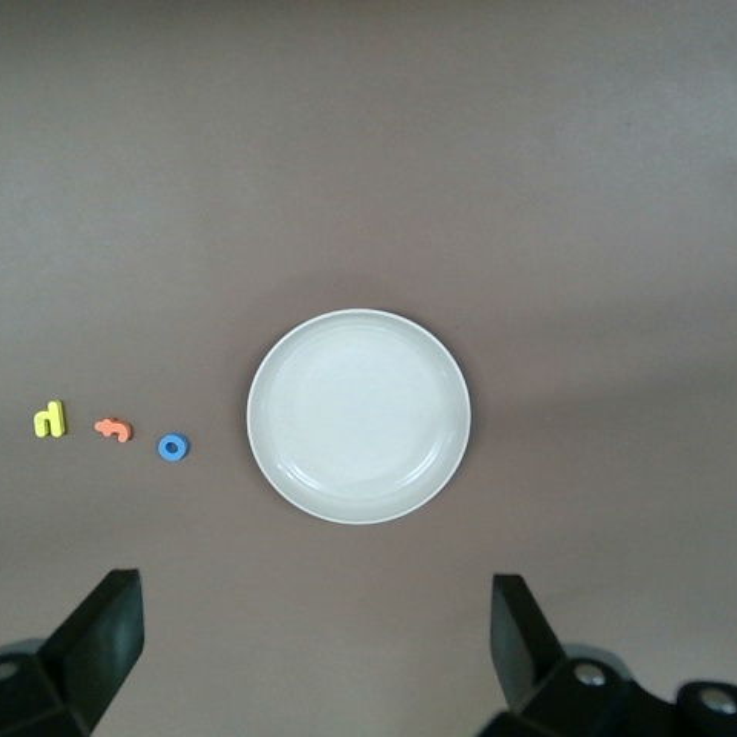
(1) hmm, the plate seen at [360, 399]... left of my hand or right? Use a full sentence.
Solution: With respect to the fingers, the plate seen at [360, 399] is located on the right.
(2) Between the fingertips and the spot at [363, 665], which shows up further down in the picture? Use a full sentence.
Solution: In the picture, the spot at [363, 665] appears further down.
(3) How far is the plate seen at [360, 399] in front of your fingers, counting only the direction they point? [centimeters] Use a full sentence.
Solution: The remaining forward travel before the fingers are even with the plate seen at [360, 399] is 38.2 cm.
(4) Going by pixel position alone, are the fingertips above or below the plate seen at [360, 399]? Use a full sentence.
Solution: In the 2D image, the fingertips are below the plate seen at [360, 399].
